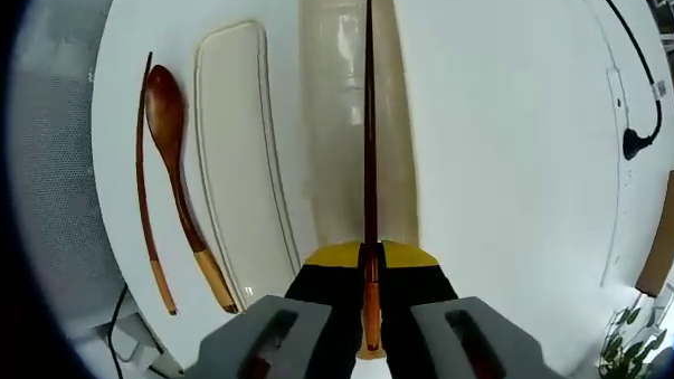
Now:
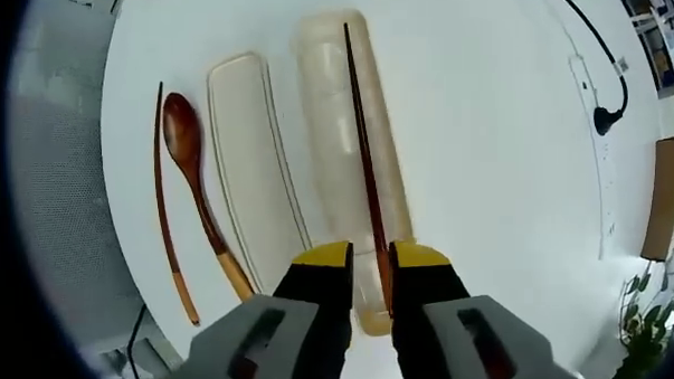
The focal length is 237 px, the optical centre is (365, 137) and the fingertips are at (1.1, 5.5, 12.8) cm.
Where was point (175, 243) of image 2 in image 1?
[153, 229]
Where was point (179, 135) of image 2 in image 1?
[160, 113]
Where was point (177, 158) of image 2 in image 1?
[157, 138]
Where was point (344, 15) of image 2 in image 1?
out of view
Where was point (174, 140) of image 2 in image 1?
[155, 118]
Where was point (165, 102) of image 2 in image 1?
[150, 75]
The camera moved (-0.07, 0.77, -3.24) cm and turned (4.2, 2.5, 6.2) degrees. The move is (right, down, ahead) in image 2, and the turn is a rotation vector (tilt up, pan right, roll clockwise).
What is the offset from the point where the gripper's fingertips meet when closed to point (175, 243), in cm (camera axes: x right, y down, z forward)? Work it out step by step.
In image 1: (153, 229)
Lens distortion: too large to triangulate
Depth by eye ≈ 14.2 cm
Right of the camera ≈ -16.9 cm
Down from the camera ≈ 9.4 cm
Offset = (right, down, depth) - fingertips = (-16.9, 9.4, 14.2) - (1.1, 5.5, 12.8) = (-18.0, 3.9, 1.4) cm
Would closing now pinch that exact spot? no
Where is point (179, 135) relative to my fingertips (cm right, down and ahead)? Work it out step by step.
In image 1: (160, 113)
Lens distortion: too large to triangulate
Depth by eye ≈ 14.0 cm
Right of the camera ≈ -14.3 cm
Down from the camera ≈ -0.1 cm
Offset = (right, down, depth) - fingertips = (-14.3, -0.1, 14.0) - (1.1, 5.5, 12.8) = (-15.4, -5.6, 1.2) cm
Would closing now pinch that exact spot? no
